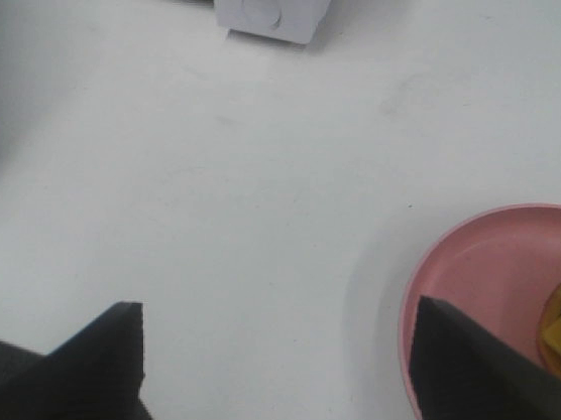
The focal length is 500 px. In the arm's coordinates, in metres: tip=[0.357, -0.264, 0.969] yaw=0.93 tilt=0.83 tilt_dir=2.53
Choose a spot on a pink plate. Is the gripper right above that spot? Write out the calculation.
Pink plate: at (497, 266)
Spot straight below the gripper: (281, 414)
Offset right in the picture: about 0.155 m
Offset up in the picture: about 0.096 m
Picture right, in the arm's axes = (cos(yaw), sin(yaw)) = (cos(0.93), sin(0.93)) = (0.598, 0.802)
Picture up, in the arm's axes = (-sin(yaw), cos(yaw)) = (-0.802, 0.598)
Move = offset right * picture right + offset up * picture up = 0.155 * (0.598, 0.802) + 0.096 * (-0.802, 0.598) = (0.016, 0.182) m
New position = tip + move = (0.357, -0.264) + (0.016, 0.182) = (0.373, -0.082) m
Length of the move = sqrt(0.016^2 + 0.182^2) = 0.183 m
Lined up (within 0.02 m)? 0.183 >= 0.02, so no
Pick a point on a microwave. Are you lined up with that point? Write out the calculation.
Microwave: at (281, 11)
Spot straight below the gripper: (281, 414)
Offset right in the picture: about 0.004 m
Offset up in the picture: about 0.325 m
Picture right, in the arm's axes = (cos(yaw), sin(yaw)) = (cos(0.93), sin(0.93)) = (0.598, 0.802)
Picture up, in the arm's axes = (-sin(yaw), cos(yaw)) = (-0.802, 0.598)
Move = offset right * picture right + offset up * picture up = 0.004 * (0.598, 0.802) + 0.325 * (-0.802, 0.598) = (-0.258, 0.198) m
New position = tip + move = (0.357, -0.264) + (-0.258, 0.198) = (0.099, -0.066) m
Length of the move = sqrt((-0.258)^2 + 0.198^2) = 0.325 m
Lined up (within 0.02 m)? 0.325 >= 0.02, so no
